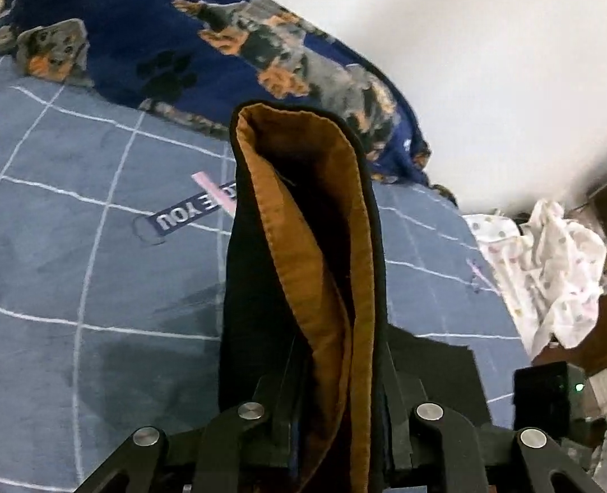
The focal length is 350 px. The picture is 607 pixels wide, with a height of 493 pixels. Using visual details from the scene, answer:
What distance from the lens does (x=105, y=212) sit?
0.949 ft

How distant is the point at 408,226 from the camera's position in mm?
640

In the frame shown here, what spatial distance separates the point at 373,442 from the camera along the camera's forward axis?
0.229 feet

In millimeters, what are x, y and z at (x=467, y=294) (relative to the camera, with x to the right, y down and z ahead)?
(327, 97, 633)

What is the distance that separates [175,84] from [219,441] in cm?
42.5

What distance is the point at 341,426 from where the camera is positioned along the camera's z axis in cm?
8.2

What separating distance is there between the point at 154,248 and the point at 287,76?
0.303m

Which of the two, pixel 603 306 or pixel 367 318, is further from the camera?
pixel 603 306

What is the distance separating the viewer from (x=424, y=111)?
0.750m

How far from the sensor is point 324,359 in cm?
9.1

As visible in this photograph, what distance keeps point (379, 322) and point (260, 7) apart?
0.548m

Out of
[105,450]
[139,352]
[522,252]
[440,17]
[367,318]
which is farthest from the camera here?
[522,252]

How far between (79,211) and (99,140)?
4.09 inches

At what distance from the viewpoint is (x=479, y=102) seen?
2.443 feet

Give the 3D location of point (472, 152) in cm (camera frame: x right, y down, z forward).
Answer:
(48.9, -28.0, 89.8)

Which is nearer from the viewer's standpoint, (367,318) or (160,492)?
(160,492)

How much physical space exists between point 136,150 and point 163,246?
0.129 metres

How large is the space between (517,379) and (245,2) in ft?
2.037

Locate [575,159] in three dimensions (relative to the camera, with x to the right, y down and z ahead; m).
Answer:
(1.039, -0.352, 1.000)

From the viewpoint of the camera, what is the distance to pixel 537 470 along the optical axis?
0.046 metres

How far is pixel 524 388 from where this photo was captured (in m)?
0.275

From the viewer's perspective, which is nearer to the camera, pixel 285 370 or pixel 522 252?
pixel 285 370

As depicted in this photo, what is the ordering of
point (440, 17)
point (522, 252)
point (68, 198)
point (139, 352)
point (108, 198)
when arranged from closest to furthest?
point (139, 352), point (68, 198), point (108, 198), point (440, 17), point (522, 252)
